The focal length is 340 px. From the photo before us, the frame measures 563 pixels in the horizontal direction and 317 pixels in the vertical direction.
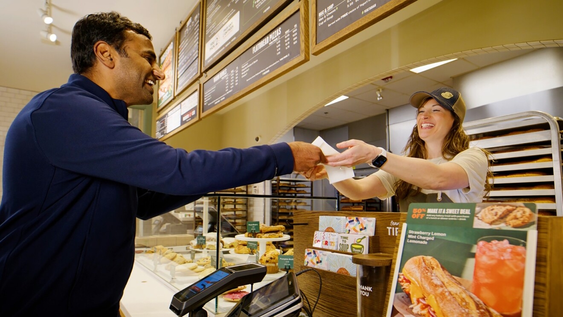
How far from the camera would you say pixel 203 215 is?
1961 mm

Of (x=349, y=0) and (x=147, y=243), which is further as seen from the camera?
(x=147, y=243)

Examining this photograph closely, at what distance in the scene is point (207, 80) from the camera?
3.12 meters

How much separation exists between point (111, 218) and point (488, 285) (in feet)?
3.07

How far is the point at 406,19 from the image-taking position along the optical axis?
3.08 meters

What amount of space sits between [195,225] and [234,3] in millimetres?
1679

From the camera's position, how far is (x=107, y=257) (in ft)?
3.19

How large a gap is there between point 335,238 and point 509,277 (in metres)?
0.62

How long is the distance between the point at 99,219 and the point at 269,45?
1.59 meters

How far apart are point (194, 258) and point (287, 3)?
1630mm

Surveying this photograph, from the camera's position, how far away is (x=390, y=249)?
3.48ft

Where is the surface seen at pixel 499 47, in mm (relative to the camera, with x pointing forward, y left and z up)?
(2348, -1488, 761)

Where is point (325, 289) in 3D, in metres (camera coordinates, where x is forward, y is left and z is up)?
(1.20, -0.15, -0.46)

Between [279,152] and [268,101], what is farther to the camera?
[268,101]

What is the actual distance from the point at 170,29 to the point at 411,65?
276 centimetres

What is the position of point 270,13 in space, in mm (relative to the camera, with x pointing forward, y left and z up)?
(2162, 68, 910)

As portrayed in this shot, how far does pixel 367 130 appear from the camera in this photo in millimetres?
7086

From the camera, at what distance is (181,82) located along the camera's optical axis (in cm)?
357

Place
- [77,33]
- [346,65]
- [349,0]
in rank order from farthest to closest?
[346,65]
[349,0]
[77,33]

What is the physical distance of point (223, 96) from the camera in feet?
9.17

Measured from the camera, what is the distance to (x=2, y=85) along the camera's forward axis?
5.78m

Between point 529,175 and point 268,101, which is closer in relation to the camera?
point 529,175

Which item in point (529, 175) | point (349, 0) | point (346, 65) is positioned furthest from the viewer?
point (346, 65)
